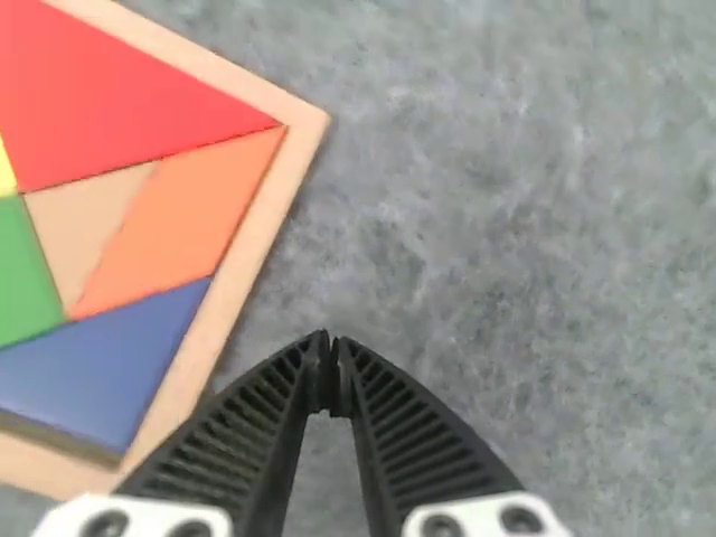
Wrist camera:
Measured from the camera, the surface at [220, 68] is 14.8 centimeters away.
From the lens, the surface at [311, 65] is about 16.5 centimeters away.
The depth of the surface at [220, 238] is 14.1 centimeters.
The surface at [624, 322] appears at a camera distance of 17.4 centimeters.
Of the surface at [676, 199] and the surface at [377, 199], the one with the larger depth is the surface at [676, 199].
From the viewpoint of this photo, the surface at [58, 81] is 14.1 centimeters away.
